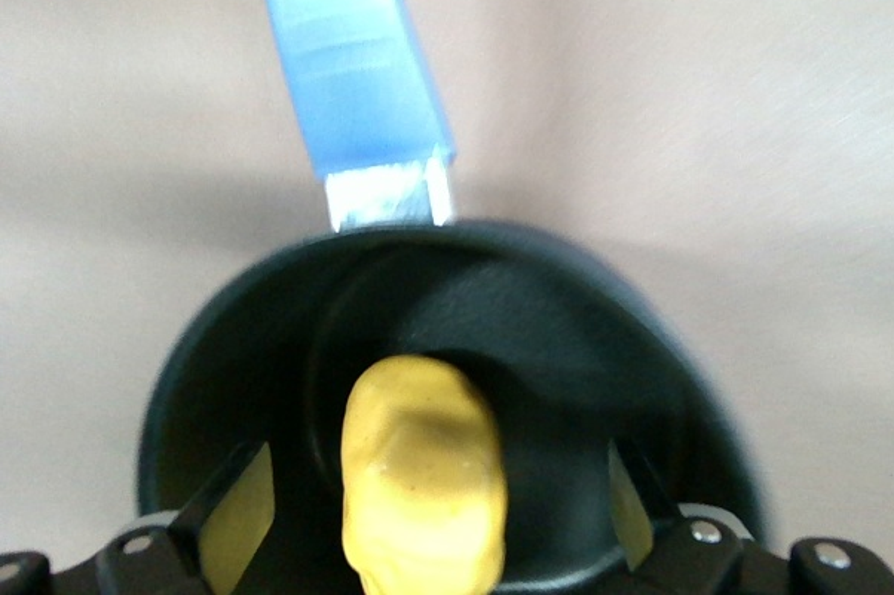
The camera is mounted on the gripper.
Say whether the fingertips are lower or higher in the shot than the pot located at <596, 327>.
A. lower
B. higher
A
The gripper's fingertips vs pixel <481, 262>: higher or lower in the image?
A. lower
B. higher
A
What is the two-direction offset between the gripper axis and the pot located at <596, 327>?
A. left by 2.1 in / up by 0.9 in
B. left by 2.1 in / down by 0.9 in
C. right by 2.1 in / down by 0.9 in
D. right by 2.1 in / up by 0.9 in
D
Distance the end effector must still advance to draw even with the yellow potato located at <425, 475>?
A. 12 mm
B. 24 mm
A
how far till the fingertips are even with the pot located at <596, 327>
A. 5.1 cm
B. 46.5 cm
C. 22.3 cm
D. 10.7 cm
A
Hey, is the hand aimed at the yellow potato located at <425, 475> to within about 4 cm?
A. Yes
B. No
A
